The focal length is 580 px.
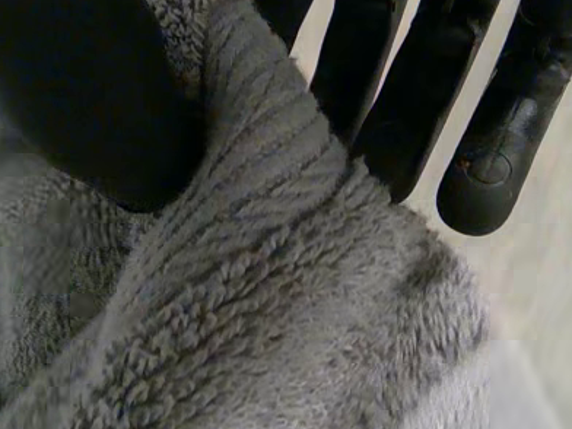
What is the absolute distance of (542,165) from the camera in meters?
0.613

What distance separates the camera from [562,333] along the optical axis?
59.0cm

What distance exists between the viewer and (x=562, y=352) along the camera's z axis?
588mm

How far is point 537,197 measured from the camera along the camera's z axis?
2.012 ft

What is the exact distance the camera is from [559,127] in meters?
0.607

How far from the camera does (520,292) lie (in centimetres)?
61.4
